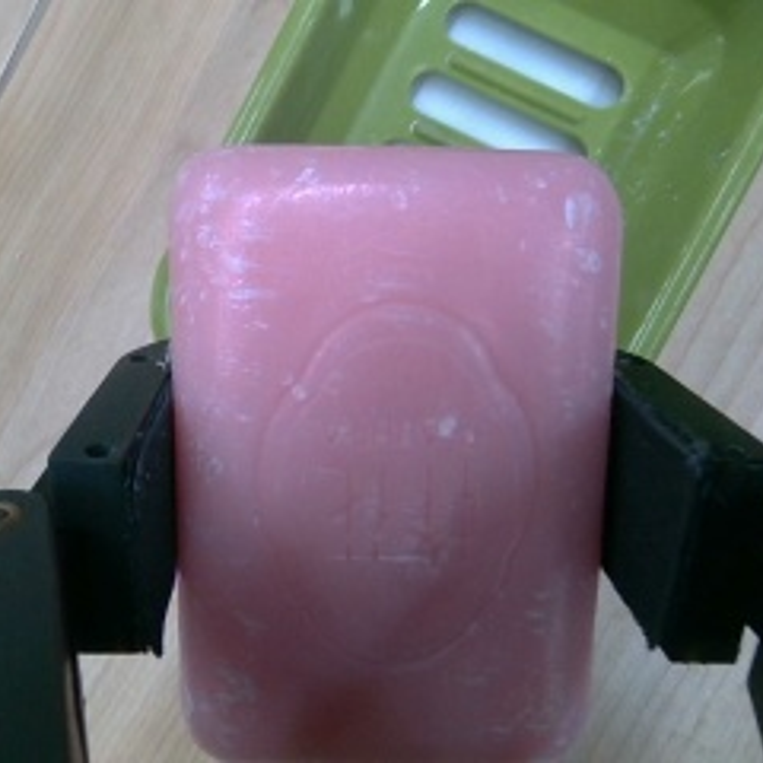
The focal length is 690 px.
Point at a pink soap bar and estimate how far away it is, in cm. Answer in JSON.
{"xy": [395, 274], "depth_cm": 6.9}
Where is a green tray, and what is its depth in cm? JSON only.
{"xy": [697, 65], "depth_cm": 14.4}
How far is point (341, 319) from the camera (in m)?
0.069
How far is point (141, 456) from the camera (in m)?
0.071
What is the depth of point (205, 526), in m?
0.076
